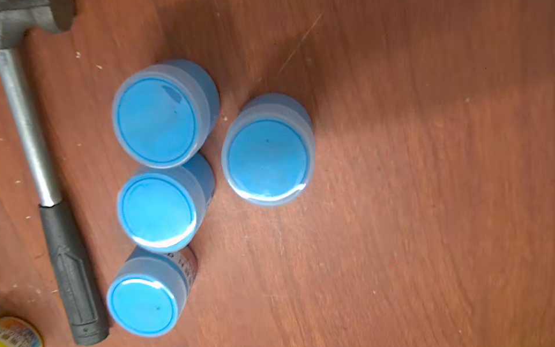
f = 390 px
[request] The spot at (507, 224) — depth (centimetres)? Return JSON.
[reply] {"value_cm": 17.3}
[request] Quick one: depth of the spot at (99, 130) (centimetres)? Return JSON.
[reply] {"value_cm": 17.1}
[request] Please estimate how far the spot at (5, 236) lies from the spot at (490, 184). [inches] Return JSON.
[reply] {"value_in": 9.2}
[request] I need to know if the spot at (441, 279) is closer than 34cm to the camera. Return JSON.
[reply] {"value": true}
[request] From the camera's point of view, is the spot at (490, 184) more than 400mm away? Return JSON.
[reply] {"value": false}
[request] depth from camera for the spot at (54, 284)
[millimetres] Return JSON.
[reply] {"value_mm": 202}
